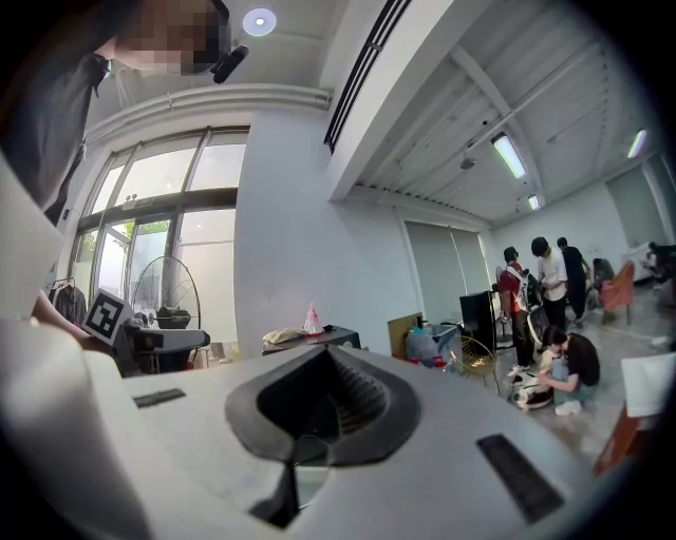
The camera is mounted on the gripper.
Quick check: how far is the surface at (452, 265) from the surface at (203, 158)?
Around 5.04 m.

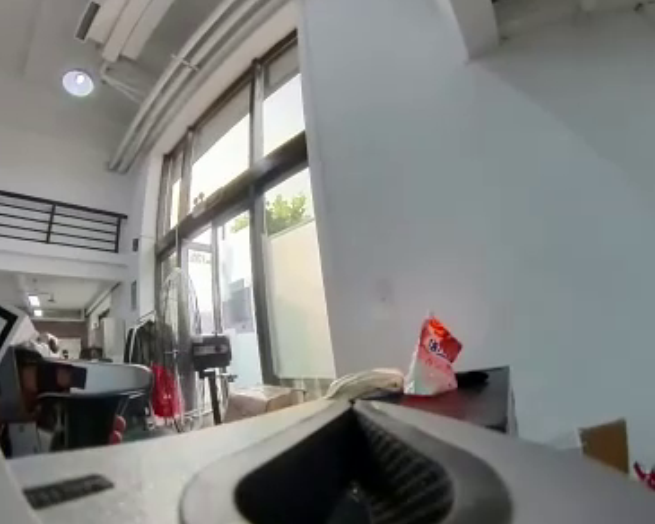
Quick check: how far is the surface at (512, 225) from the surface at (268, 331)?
Around 1.96 m.

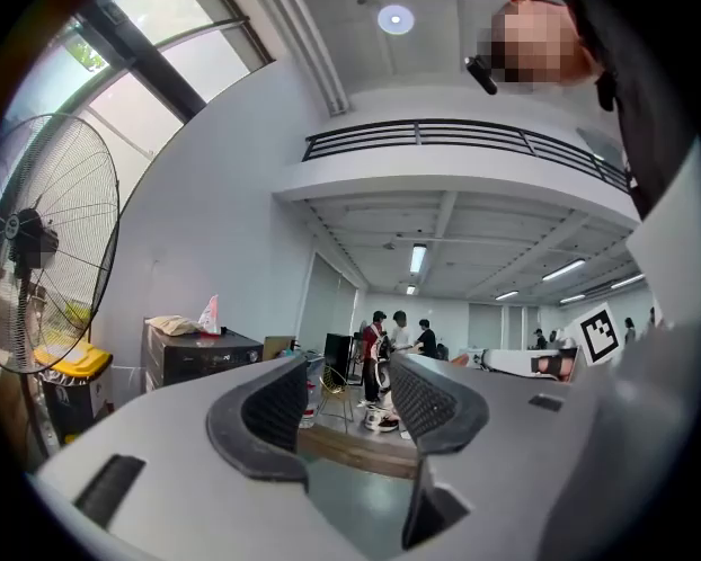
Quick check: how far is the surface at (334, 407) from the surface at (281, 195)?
Around 3.01 m.

